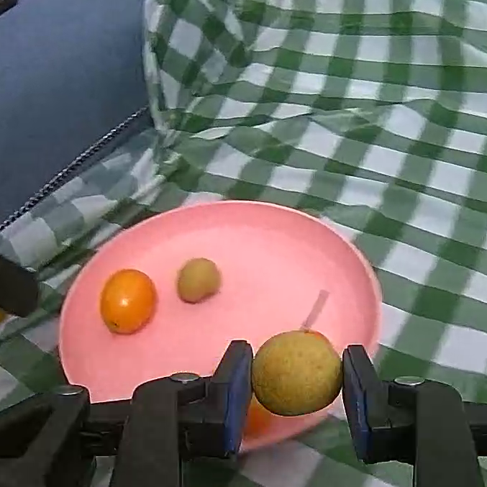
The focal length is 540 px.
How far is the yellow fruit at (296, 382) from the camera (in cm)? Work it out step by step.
Actual span ≈ 2.2 cm
Edges: (292, 330), (300, 415)
Span in the image = √((300 - 292)² + (415 - 330)²) = 85 px
Depth = focal length · actual span / span in the image = 540 · 2.2 / 85 = 14.0 cm
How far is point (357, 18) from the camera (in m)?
0.568
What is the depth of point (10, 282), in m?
0.174
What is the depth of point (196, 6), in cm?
50.6
